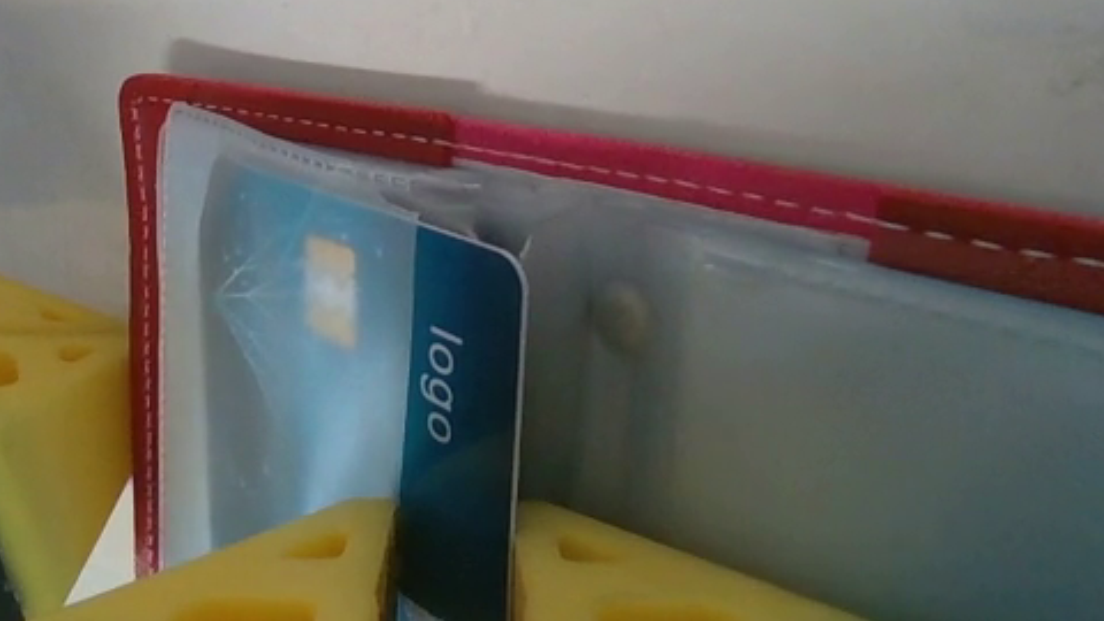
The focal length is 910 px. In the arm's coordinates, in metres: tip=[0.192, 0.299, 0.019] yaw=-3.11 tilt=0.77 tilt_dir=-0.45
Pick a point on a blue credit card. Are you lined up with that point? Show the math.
Blue credit card: pixel (447, 357)
Going straight down, the gripper lands at: (454, 543)
Offset right in the picture ≈ 0.004 m
Offset up in the picture ≈ 0.022 m
Picture right, in the arm's axes = (cos(yaw), sin(yaw)) = (cos(-3.11), sin(-3.11)) = (-1.000, -0.032)
Picture up, in the arm's axes = (-sin(yaw), cos(yaw)) = (0.032, -1.000)
Move = offset right × picture right + offset up × picture up = 0.004 × (-1.000, -0.032) + 0.022 × (0.032, -1.000) = (-0.003, -0.022) m
Goal = tip + move = (0.192, 0.299) + (-0.003, -0.022) = (0.189, 0.277) m
Distance to move = √((-0.003)² + (-0.022)²) = 0.022 m
Lined up (within 0.02 m)? 0.022 ≥ 0.02, so no
